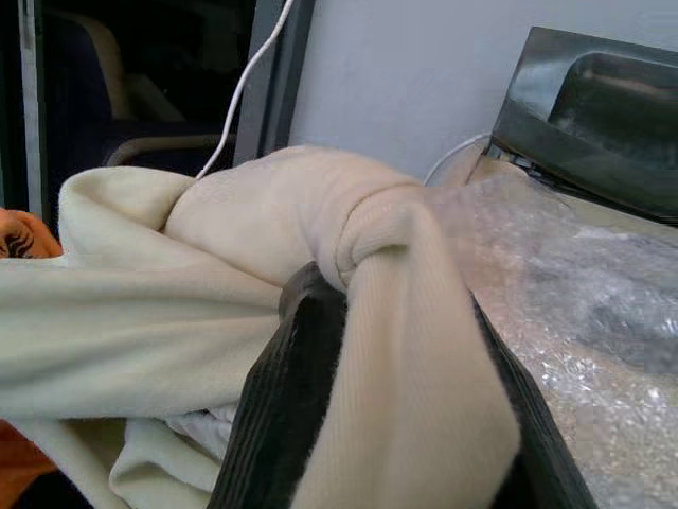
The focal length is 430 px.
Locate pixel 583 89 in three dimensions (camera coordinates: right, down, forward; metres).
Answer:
(0.293, -0.194, 0.512)

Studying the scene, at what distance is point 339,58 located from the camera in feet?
2.519

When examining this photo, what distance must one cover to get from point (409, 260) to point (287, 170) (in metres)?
0.048

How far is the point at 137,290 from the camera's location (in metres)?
0.102

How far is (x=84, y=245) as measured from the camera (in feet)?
0.387

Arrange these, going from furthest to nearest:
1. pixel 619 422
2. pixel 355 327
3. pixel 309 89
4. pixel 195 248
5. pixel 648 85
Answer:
pixel 309 89 → pixel 648 85 → pixel 619 422 → pixel 195 248 → pixel 355 327

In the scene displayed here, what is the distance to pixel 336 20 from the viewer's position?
0.747 m

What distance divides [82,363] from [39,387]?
11 millimetres

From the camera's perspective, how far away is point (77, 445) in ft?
0.365

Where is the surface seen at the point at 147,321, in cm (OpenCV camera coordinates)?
(-4.5, 1.7, 10.1)

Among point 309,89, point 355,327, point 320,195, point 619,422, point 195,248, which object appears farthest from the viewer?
point 309,89

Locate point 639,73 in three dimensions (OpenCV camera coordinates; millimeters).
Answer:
(339, -201, 483)

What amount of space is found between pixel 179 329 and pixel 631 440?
20.8 centimetres

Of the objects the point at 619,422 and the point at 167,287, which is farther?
the point at 619,422

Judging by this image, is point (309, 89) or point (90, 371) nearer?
point (90, 371)

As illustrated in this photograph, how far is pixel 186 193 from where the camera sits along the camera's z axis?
0.125 m

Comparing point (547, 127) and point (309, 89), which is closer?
point (547, 127)

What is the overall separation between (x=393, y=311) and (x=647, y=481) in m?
0.200

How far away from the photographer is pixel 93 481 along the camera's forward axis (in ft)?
0.371

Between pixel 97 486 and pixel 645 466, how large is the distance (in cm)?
21.7

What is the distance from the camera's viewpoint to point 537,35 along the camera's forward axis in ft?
1.694

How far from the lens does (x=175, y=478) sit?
0.105 m
